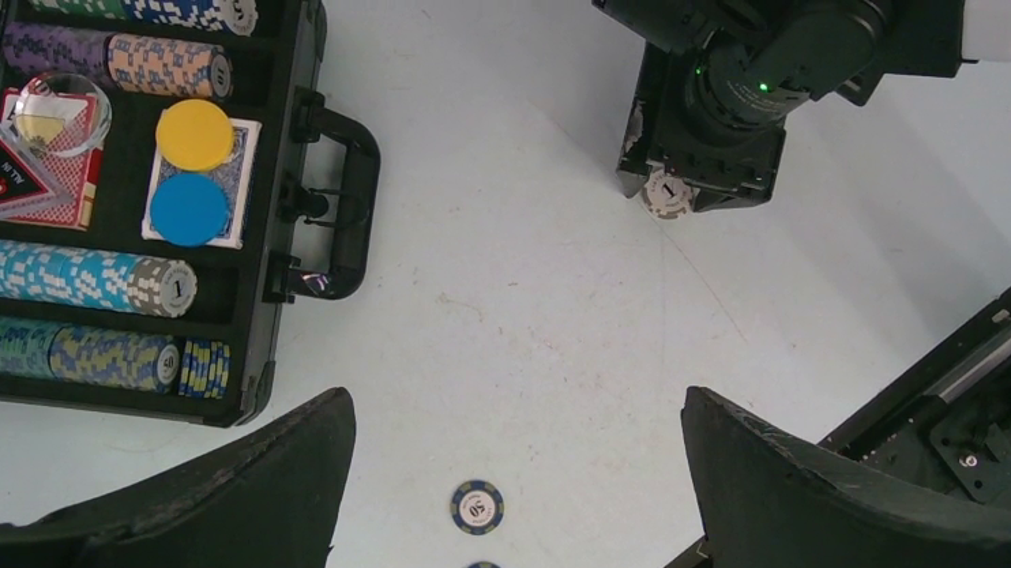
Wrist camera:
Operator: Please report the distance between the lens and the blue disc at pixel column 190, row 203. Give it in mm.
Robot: Roughly 392 millimeters.
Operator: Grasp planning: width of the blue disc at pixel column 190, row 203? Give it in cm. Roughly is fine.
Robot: Roughly 5 centimeters.
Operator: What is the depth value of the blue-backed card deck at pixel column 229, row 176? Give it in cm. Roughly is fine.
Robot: Roughly 40 centimeters.
